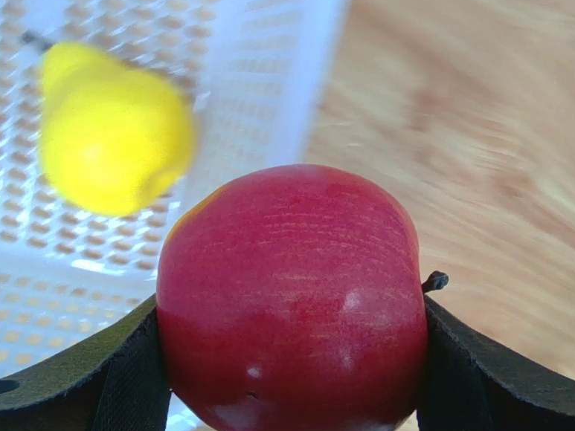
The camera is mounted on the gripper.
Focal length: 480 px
Tap the yellow fruit at [112, 133] on its left side, camera view. Does the yellow fruit at [112, 133] end up closer or farther, relative to the red fruit at [291, 288]?
=> closer
Measuring horizontal pixel position from the image's left edge, is the red fruit at [291, 288] nearer to that edge than the yellow fruit at [112, 133]?
=> no
In a depth visualization where nearer surfaces are drawn brighter, which would appear darker, the yellow fruit at [112, 133] or the red fruit at [291, 288]?
=> the yellow fruit
If they were exactly equal in size, which would fill more of the frame: the yellow fruit at [112, 133] or the red fruit at [291, 288]?
=> the red fruit
